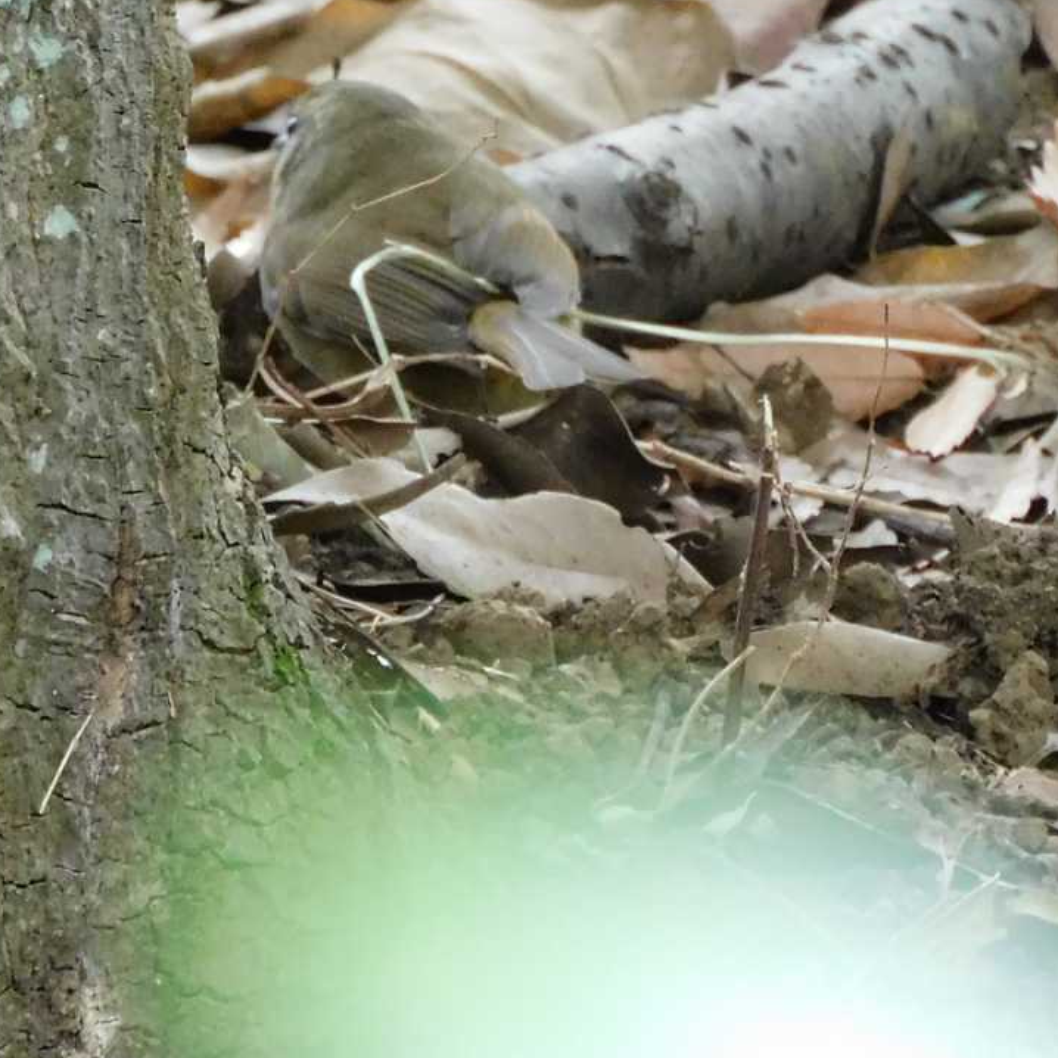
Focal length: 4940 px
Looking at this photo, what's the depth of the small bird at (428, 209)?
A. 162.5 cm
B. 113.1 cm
B
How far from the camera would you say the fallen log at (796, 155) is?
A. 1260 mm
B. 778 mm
A
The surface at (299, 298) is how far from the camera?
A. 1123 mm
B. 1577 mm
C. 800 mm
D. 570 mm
A
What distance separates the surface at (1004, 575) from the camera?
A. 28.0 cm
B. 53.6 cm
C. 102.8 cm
C
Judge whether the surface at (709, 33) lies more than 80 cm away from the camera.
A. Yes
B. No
A
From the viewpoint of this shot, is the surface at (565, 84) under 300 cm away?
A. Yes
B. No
A
